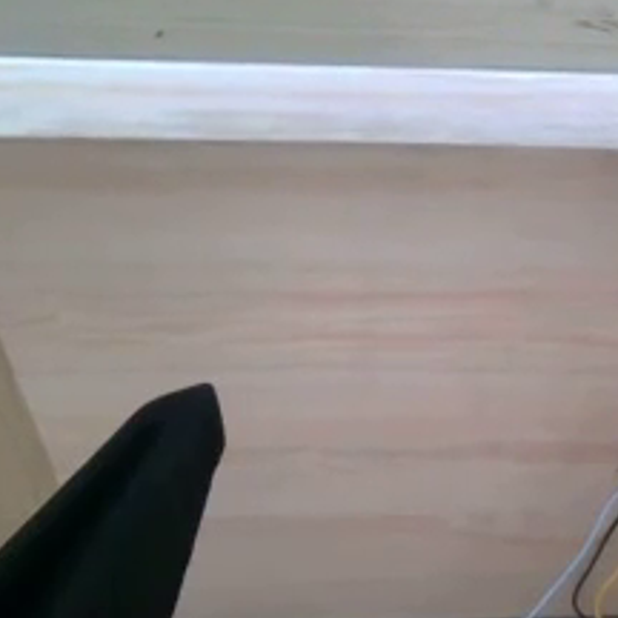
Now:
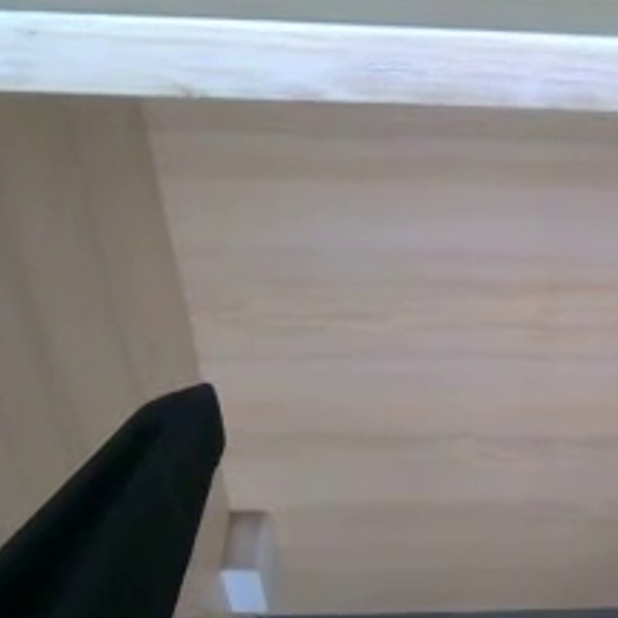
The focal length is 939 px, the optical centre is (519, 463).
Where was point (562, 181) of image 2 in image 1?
[357, 190]
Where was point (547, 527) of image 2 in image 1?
[406, 539]
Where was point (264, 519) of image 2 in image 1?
hidden
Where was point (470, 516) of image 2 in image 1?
[324, 527]
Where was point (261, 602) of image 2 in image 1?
hidden
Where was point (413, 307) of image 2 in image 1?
[225, 318]
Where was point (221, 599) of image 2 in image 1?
hidden
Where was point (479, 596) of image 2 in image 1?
[349, 607]
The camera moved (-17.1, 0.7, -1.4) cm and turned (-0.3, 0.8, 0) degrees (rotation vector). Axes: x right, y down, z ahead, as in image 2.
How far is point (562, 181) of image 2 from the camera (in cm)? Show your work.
Same point in image 1: (357, 190)
Lens distortion: small
Without the rotation = (357, 190) rotated by (0.3, -0.8, 0) degrees = (343, 184)
Disparity in x = 343 − 562 = -219 px
Pixels from centre = 343 − 519 = -176 px
Depth = (focal length × move right − pixels from centre × move ahead) / disparity = (939 × (-17.1) − (-176) × (-1.4)) / (-219) = (-16056.9 − 246.4) / (-219) = -16303.3 / (-219) = 74.4 cm
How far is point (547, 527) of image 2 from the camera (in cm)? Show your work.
Same point in image 1: (406, 539)
Lens distortion: small
Without the rotation = (406, 539) rotated by (0.3, -0.8, 0) degrees = (393, 534)
Disparity in x = 393 − 547 = -154 px
Pixels from centre = 393 − 519 = -126 px
Depth = (focal length × move right − pixels from centre × move ahead) / disparity = (939 × (-17.1) − (-126) × (-1.4)) / (-154) = (-16056.9 − 176.4) / (-154) = -16233.3 / (-154) = 105.4 cm
